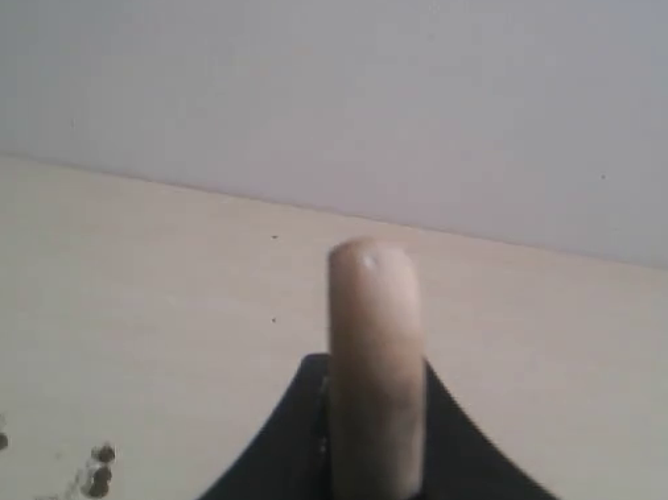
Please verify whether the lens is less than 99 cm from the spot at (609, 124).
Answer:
Yes.
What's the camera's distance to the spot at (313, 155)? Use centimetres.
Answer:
It's roughly 56.3 cm from the lens.
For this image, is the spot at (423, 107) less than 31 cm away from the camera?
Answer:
No.
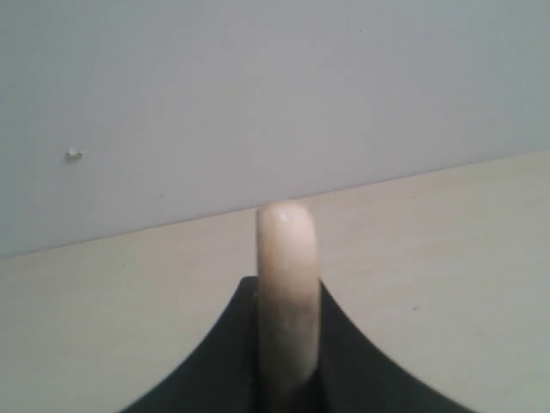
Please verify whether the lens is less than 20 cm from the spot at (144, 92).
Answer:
No.
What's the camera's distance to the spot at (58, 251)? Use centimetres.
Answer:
It's roughly 59.8 cm from the lens.
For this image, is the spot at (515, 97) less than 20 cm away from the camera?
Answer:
No.
